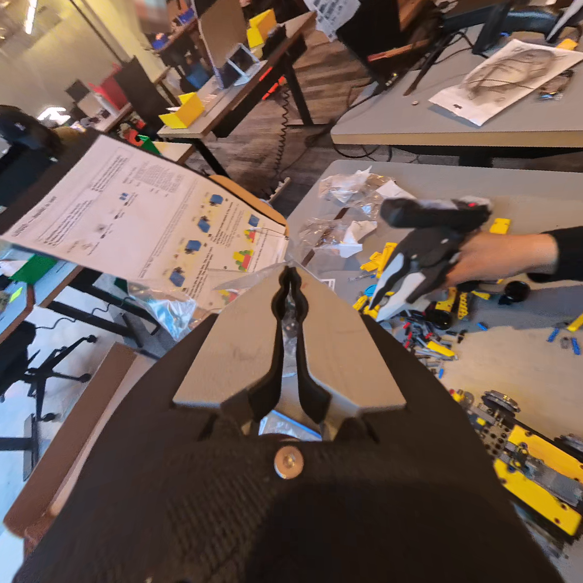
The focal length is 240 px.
Query: Which is nearer to the camera, would you say: the stand seen at (142, 217) or the spot at (46, 120)? Reply in plain English.
Result: Comparing how far the stand seen at (142, 217) and the spot at (46, 120) are from the camera, the nearer is the stand seen at (142, 217).
Query: Depth to the spot at (445, 137), please. (Unit: inches) No need to be exact. Reply in plain English.
Result: The distance from the camera to the spot at (445, 137) is 22 inches.
Query: What's the camera's distance to the spot at (370, 337) (inches)? No need to be exact. Reply in plain English.
Result: The range from the camera to the spot at (370, 337) is 3 inches.
Query: closer to camera: the spot at (286, 370) or the spot at (275, 357)? Reply in plain English.
Result: Weighing the spot at (286, 370) against the spot at (275, 357) for camera distance, the nearer is the spot at (275, 357).
Query: What's the z-distance of the spot at (263, 129) from the camera (inches)? No need to be exact. Reply in plain English.
Result: The camera is separated from the spot at (263, 129) by 110 inches.
Query: is the spot at (390, 350) further away than 2 inches from cam
Result: Yes.
Query: What's the as-the-crow-flies distance from the spot at (445, 137) to the stand seen at (142, 217) (inches)? No need to be exact. Reply in plain English.
Result: The segment joining the spot at (445, 137) and the stand seen at (142, 217) has a length of 26 inches.
